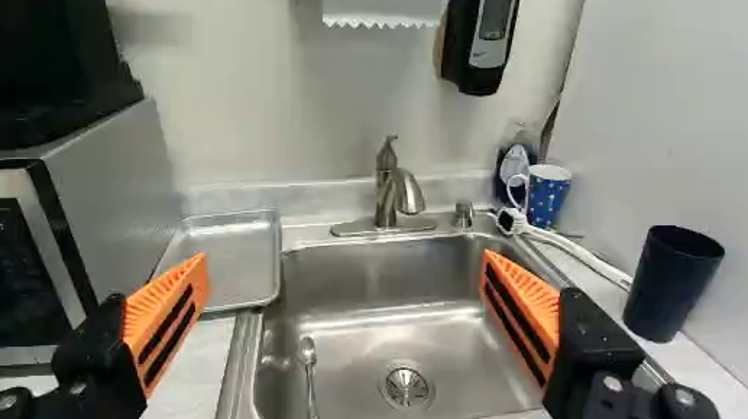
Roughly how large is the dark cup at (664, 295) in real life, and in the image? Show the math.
Physical size ~ 18.1 cm
Endpoints: (647, 339), (691, 230)
Size in pixels = sqrt((691 - 647)**2 + (339 - 230)**2) = 118 px
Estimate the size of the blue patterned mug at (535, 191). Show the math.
Physical size ~ 12.3 cm
Endpoints: (525, 214), (548, 165)
Size in pixels = sqrt((548 - 525)**2 + (214 - 165)**2) = 54 px
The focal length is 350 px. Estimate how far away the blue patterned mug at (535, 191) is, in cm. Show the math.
Depth = focal length * physical size / size in pixels = 350 * 12.3 / 54 = 79.7 cm
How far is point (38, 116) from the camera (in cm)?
41.8
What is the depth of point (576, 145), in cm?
75.9
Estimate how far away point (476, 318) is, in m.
0.83
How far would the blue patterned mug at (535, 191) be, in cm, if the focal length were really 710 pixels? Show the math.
Depth = focal length * physical size / size in pixels = 710 * 12.3 / 54 = 161.7 cm
